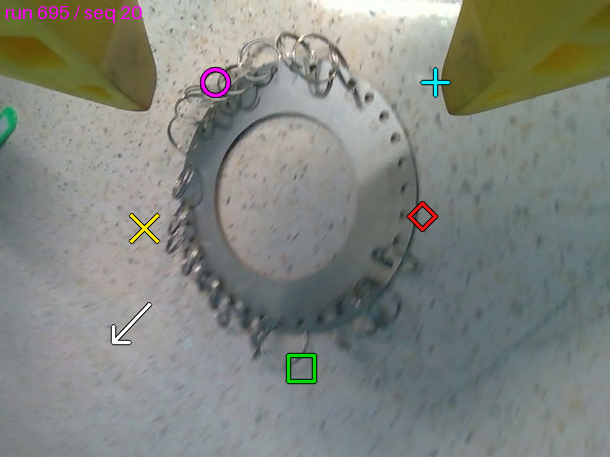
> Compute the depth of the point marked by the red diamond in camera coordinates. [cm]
16.1
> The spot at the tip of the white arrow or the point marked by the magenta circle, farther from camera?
spot at the tip of the white arrow
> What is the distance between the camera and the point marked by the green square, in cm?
19.4
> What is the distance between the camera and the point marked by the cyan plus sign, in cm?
15.5
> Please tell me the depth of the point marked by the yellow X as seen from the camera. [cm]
24.9
